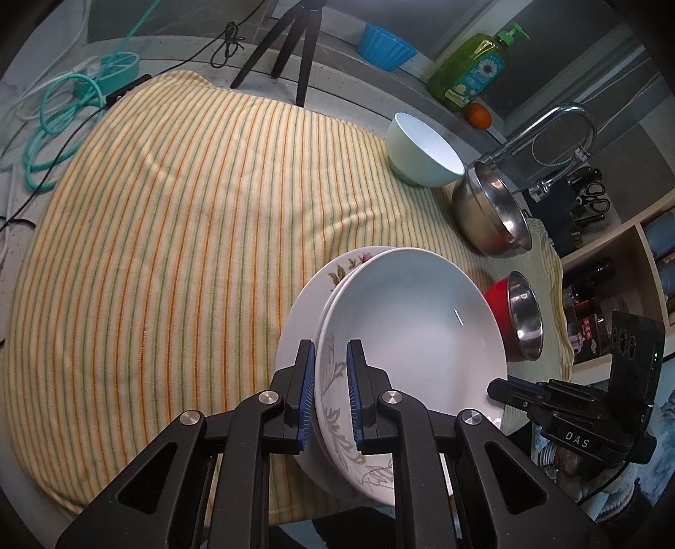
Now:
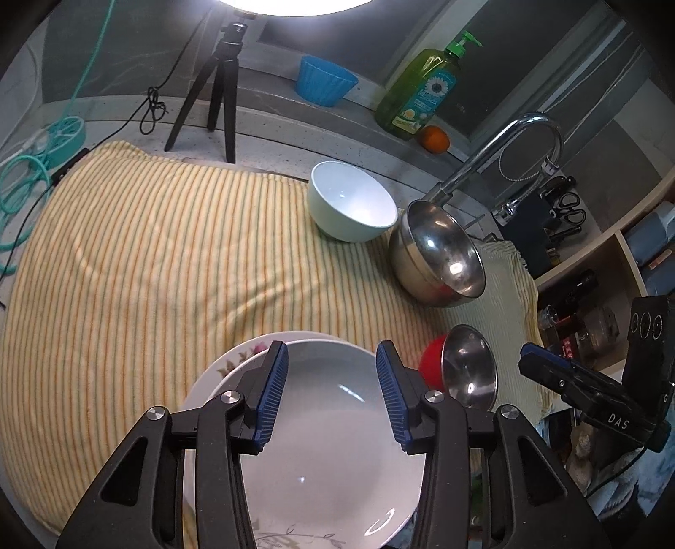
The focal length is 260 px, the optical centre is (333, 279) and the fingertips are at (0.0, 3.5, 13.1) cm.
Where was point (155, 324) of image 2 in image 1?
[245, 231]
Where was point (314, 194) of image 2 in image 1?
[399, 136]
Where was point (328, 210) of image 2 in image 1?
[411, 150]
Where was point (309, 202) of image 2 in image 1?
[386, 146]
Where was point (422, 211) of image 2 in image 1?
[480, 171]
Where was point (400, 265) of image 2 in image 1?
[465, 213]
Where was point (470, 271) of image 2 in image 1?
[518, 230]
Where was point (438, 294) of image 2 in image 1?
[498, 240]
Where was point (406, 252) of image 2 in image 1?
[474, 201]
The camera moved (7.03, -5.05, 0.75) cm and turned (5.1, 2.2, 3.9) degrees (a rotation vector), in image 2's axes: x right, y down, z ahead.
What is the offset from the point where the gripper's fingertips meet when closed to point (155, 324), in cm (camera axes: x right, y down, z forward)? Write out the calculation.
Match in image 1: (245, 231)
Lens distortion: too large to triangulate
Depth by eye ≈ 16.9 cm
Right of the camera ≈ -14.1 cm
Down from the camera ≈ 3.6 cm
From the fingertips = (right, down, depth) - fingertips = (-14.1, 3.6, 16.9) - (0.0, 3.5, 13.1) = (-14.1, 0.1, 3.8) cm
Is that point where the fingertips would close? no
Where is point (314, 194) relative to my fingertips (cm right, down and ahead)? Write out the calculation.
Match in image 1: (399, 136)
Lens distortion: too large to triangulate
Depth by eye ≈ 24.5 cm
Right of the camera ≈ -1.9 cm
Down from the camera ≈ -8.3 cm
From the fingertips = (right, down, depth) - fingertips = (-1.9, -8.3, 24.5) - (0.0, 3.5, 13.1) = (-1.9, -11.8, 11.4) cm
Is that point where the fingertips would close? no
